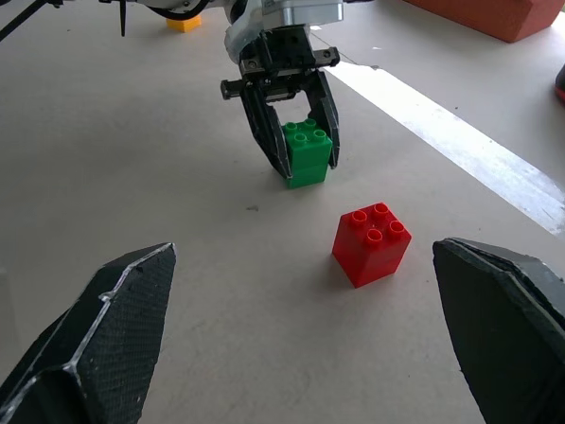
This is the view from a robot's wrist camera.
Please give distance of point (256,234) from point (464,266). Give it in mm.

My estimate is 177 millimetres.

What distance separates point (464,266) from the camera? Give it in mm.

I'd estimate 84 millimetres.

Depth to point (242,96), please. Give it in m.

Its depth is about 0.270 metres.

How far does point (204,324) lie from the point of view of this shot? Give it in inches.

Somewhere near 8.1 inches.

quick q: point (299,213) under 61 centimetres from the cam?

yes

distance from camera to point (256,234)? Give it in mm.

The depth is 250 millimetres.

